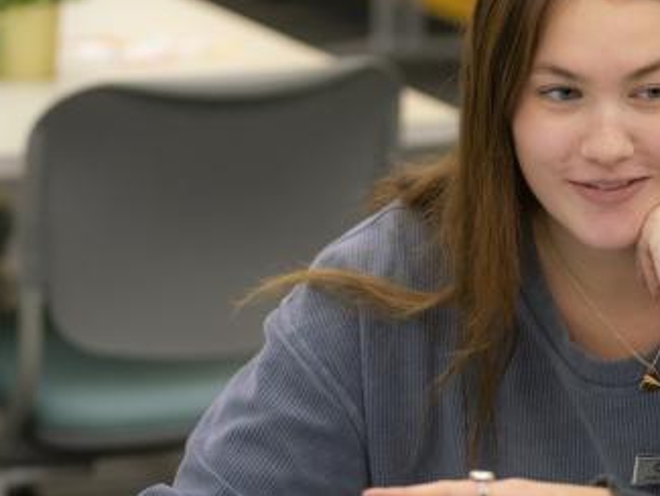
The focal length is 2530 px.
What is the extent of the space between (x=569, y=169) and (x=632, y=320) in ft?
0.46

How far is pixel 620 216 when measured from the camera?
1.87 m

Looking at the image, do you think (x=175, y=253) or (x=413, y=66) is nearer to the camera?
(x=175, y=253)

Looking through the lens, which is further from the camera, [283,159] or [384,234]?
[283,159]

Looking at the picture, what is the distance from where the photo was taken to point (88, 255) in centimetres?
311

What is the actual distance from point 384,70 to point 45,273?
1.59 feet

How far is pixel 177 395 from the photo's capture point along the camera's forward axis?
10.6ft

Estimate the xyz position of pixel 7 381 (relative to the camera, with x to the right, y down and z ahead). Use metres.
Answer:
(-0.42, 0.17, 3.28)

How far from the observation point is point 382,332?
1891 millimetres

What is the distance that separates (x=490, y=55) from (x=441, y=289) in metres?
0.18

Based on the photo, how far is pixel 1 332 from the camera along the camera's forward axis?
346 centimetres

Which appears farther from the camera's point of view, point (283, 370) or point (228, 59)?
point (228, 59)

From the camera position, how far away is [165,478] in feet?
13.3

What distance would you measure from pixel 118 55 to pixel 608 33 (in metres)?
2.03

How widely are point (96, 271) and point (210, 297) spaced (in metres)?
0.15

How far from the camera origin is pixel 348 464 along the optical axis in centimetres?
188

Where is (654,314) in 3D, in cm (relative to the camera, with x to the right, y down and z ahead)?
(25, 5, 193)

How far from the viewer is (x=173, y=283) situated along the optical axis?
3145mm

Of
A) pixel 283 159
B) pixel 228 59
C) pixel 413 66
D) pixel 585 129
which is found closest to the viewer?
pixel 585 129

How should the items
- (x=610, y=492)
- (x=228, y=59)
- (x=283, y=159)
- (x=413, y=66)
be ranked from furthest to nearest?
(x=413, y=66)
(x=228, y=59)
(x=283, y=159)
(x=610, y=492)

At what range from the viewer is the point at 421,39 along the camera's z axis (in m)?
7.29

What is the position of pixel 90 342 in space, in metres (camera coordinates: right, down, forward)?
(-0.30, 0.12, 3.15)

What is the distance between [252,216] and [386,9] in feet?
13.5
